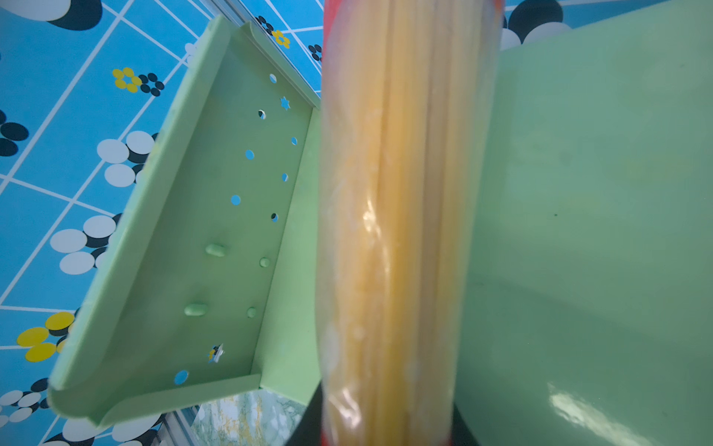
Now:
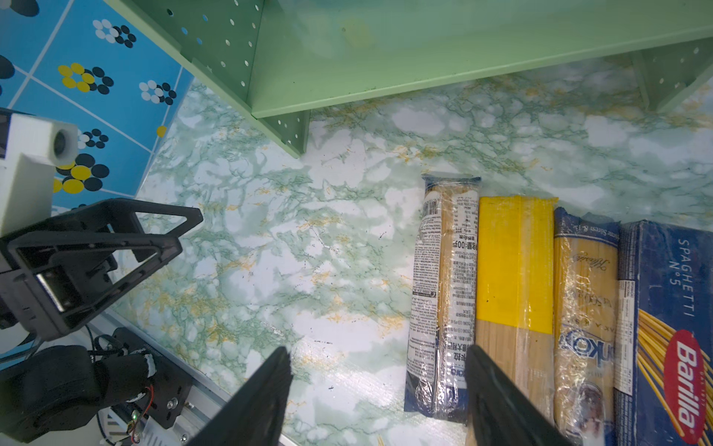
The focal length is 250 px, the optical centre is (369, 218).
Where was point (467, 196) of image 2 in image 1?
out of view
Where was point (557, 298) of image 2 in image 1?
out of view
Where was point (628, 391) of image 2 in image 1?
out of view
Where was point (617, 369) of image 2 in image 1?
out of view
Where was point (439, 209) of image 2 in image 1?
out of view
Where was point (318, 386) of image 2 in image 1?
out of view
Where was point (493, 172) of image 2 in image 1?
out of view
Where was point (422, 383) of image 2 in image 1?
out of view
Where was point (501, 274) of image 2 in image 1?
out of view
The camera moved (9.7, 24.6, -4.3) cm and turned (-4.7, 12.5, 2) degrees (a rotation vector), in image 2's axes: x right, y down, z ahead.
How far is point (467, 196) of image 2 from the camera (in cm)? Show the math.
Match in image 1: out of view, so can't triangulate
Estimated depth ≈ 31.7 cm
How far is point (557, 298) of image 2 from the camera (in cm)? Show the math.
Match in image 1: out of view, so can't triangulate
Estimated depth ≈ 26.3 cm
